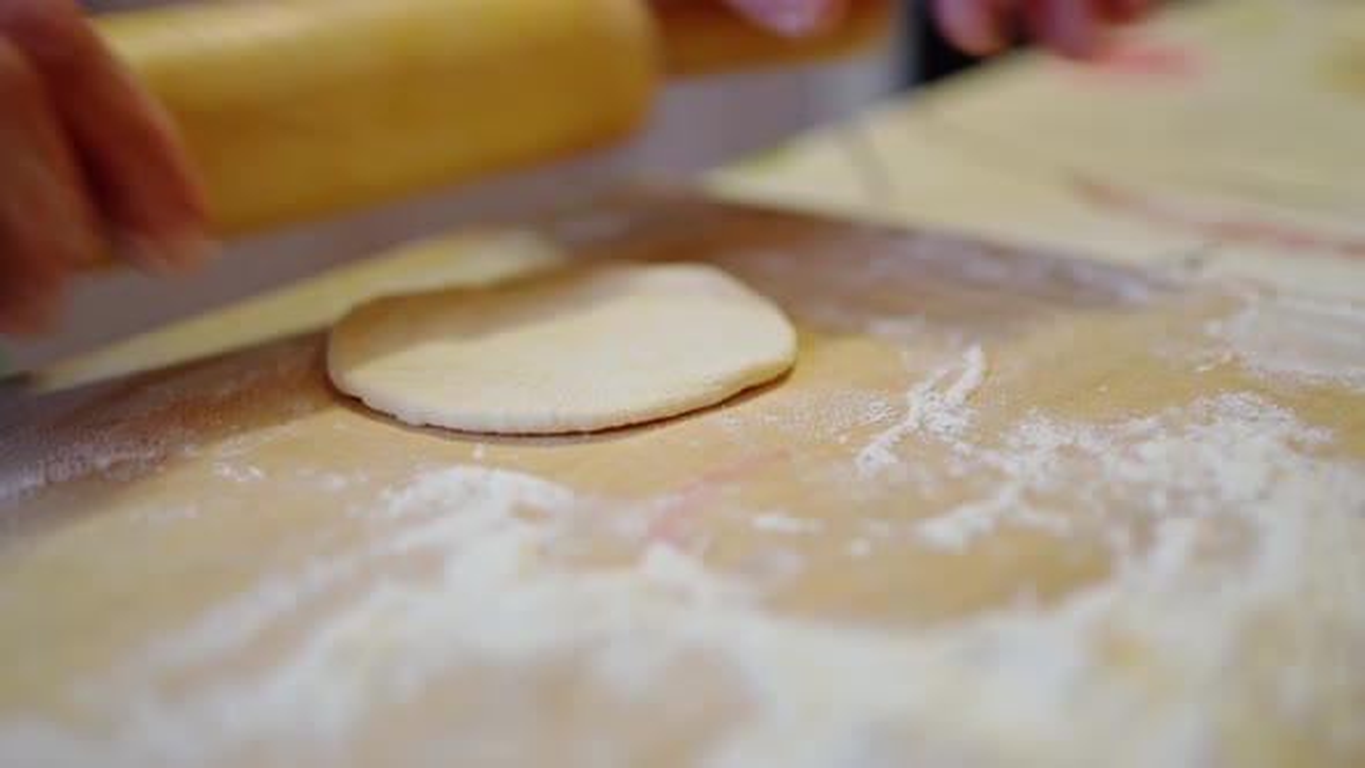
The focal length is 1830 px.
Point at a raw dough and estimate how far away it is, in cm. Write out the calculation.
Location: (561, 348)
Edge pixels: (329, 366), (792, 334)
Size in the image = sqrt((792 - 329)^2 + (366 - 334)^2) = 464 px
Real size ≈ 11.5 cm
Distance from the camera = focal length * real size / size in the image = 1830 * 11.5 / 464 = 45.4 cm
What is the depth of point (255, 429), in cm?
43.1
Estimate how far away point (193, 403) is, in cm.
44.5
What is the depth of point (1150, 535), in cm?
37.4
